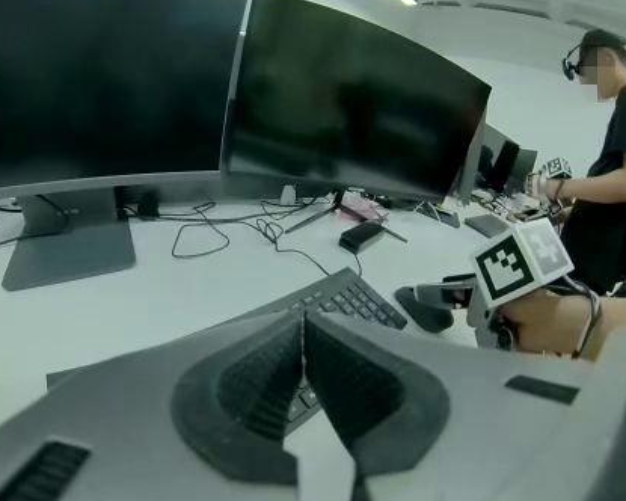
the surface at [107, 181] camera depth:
24.9 cm.
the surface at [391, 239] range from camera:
59.1 cm.
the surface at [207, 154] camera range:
34.1 cm.
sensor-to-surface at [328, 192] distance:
68.8 cm.
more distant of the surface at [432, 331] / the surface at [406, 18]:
The surface at [406, 18].
